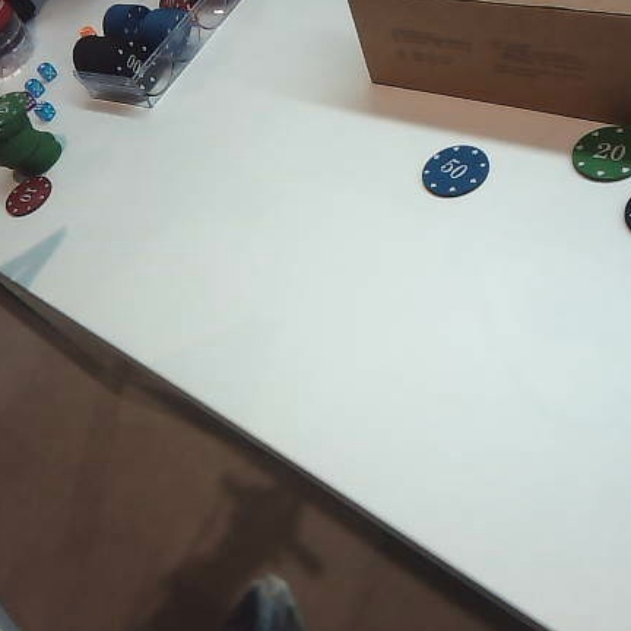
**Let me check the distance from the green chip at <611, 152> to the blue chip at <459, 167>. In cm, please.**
8.1cm

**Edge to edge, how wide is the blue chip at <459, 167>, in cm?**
3.8cm

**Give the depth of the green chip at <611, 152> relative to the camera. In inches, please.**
14.1in

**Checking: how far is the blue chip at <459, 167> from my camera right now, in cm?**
38.6cm

